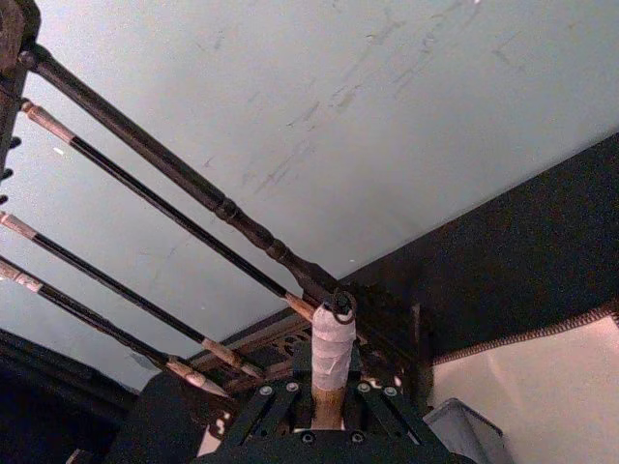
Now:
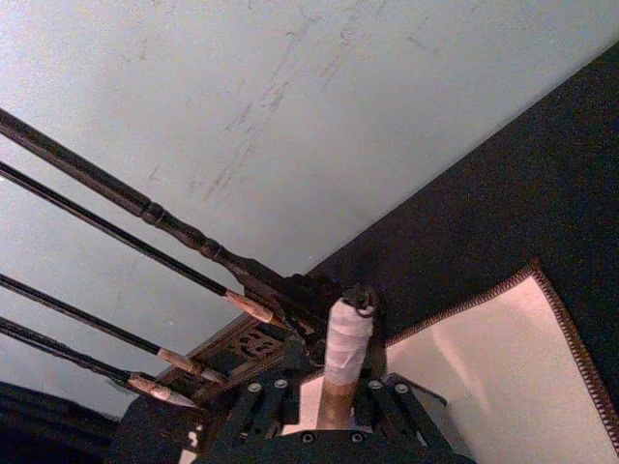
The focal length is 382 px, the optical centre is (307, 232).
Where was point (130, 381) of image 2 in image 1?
[168, 364]
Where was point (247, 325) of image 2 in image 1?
[296, 327]
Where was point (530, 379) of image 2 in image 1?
[604, 426]
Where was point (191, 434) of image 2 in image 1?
[218, 422]
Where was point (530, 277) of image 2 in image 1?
[608, 318]
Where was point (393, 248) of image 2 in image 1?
[445, 264]
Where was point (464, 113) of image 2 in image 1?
[540, 133]
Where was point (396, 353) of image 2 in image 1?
[443, 374]
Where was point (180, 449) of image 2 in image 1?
[202, 433]
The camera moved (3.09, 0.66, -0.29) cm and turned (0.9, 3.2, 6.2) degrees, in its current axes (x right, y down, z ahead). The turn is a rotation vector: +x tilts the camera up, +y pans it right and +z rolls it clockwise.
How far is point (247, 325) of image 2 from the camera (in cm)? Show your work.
Same point in image 1: (296, 327)
Lens distortion: small
Corrected for the turn = (296, 327) rotated by (-0.9, -3.2, -6.2) degrees = (285, 335)
Disparity in x = 285 − 247 = 38 px
Pixels from centre = 285 − 307 = -22 px
Depth = (focal length × move right − pixels from centre × move ahead) / disparity = (382 × 3.09 − (-22) × (-0.29)) / 38 = (1180.38 − 6.38) / 38 = 1174 / 38 = 30.9 cm
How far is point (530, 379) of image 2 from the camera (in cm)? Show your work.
Same point in image 1: (604, 426)
Lens distortion: small
Corrected for the turn = (604, 426) rotated by (-0.9, -3.2, -6.2) degrees = (592, 394)
Disparity in x = 592 − 530 = 62 px
Pixels from centre = 592 − 307 = 285 px
Depth = (focal length × move right − pixels from centre × move ahead) / disparity = (382 × 3.09 − 285 × (-0.29)) / 62 = (1180.38 − (-82.65)) / 62 = 1263.03 / 62 = 20.4 cm
